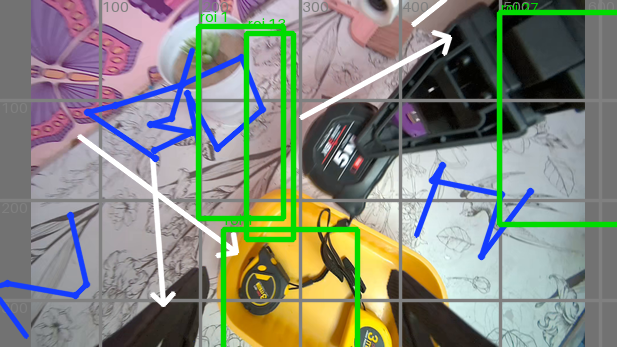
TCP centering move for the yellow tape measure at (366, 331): 8.0 cm right, then 18.2 cm down
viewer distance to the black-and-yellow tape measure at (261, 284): 25.0 cm
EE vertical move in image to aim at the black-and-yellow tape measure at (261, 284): Down
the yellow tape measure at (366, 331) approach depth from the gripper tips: 6.6 cm
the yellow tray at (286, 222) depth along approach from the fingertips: 17.5 cm
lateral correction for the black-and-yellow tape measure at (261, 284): Left
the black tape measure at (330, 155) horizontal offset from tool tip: 2.1 cm right
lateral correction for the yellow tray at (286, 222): 2.3 cm left
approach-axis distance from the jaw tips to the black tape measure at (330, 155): 6.5 cm
